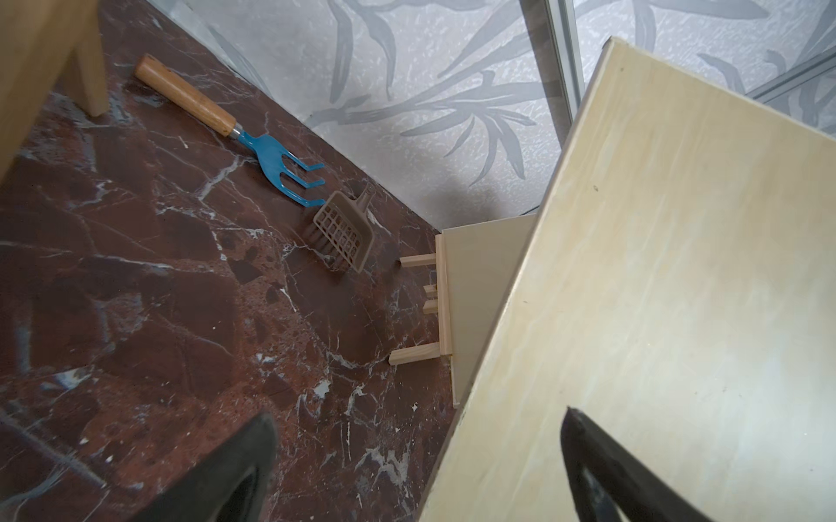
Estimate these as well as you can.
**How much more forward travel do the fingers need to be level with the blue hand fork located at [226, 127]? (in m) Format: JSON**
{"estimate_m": 0.267}

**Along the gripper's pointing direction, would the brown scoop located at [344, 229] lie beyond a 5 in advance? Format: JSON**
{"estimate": true}

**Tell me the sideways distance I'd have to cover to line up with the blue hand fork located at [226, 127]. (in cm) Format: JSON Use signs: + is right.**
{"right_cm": -19.7}

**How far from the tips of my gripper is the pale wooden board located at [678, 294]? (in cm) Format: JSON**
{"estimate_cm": 16.0}

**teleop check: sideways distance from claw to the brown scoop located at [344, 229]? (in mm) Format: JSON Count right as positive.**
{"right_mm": -104}

